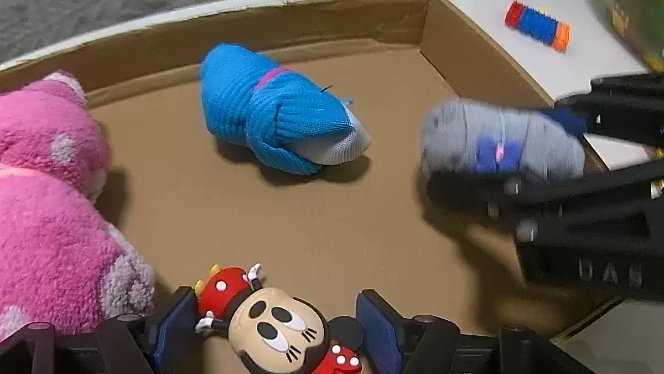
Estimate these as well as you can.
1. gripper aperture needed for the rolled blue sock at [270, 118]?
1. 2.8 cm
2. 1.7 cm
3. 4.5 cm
3
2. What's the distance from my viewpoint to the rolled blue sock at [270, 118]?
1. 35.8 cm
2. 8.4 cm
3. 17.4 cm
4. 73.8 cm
3
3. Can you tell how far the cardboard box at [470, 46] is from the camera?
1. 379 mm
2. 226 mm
2
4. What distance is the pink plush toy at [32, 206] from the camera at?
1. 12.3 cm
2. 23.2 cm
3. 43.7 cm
1
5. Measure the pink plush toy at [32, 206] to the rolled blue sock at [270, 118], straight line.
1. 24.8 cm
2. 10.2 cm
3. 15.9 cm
2
